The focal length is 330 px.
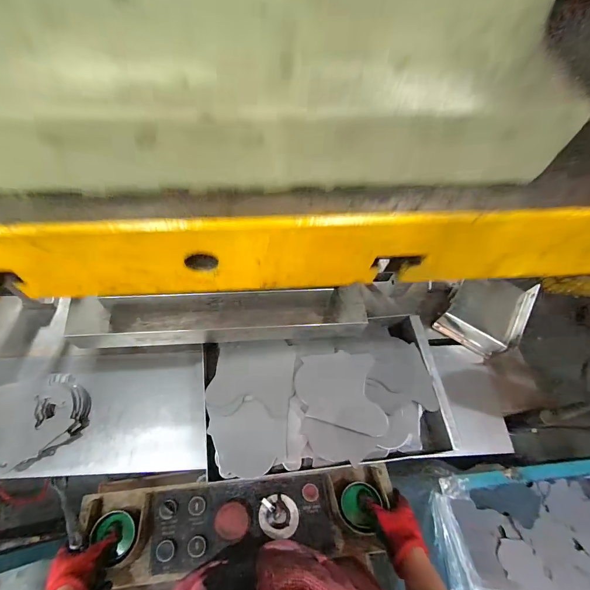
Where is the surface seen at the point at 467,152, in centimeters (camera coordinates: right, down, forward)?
(10.4, -8.5, 22.7)

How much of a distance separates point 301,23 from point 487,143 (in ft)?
0.43

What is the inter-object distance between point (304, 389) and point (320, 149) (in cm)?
39.8

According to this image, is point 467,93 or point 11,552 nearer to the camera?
point 467,93

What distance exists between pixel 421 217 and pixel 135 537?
0.61 m

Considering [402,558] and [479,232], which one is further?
[402,558]

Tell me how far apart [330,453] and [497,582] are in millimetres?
874

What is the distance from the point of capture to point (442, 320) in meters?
0.73

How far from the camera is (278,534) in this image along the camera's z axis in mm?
528

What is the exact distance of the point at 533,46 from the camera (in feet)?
0.69

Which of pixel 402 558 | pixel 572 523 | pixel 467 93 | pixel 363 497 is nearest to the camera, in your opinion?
pixel 467 93

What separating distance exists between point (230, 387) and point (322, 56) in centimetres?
45.0

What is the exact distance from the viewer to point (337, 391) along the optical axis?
0.52 m

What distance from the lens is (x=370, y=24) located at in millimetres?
178

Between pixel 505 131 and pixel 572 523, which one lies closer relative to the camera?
pixel 505 131

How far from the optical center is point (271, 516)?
538 mm

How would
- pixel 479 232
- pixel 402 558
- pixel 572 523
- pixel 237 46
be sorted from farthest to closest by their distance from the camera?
pixel 572 523
pixel 402 558
pixel 479 232
pixel 237 46

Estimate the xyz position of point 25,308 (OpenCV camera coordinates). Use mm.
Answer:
(-536, 30, 621)

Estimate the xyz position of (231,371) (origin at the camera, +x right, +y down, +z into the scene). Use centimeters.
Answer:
(-10.8, 13.0, 53.2)

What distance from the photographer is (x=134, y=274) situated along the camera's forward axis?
9.45 inches

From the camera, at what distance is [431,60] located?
19.3cm

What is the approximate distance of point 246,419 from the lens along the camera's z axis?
0.51m

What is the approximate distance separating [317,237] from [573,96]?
0.16 meters
